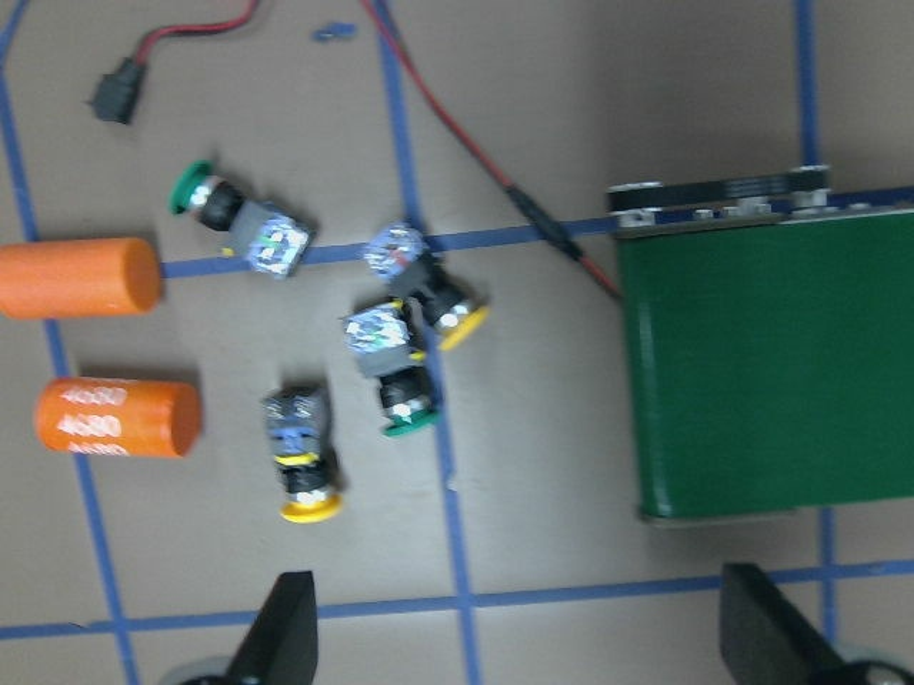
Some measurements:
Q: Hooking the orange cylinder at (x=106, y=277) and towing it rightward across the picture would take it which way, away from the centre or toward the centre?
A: Toward the centre
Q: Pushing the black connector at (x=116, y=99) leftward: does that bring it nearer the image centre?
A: No
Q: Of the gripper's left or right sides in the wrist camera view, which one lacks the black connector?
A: Right
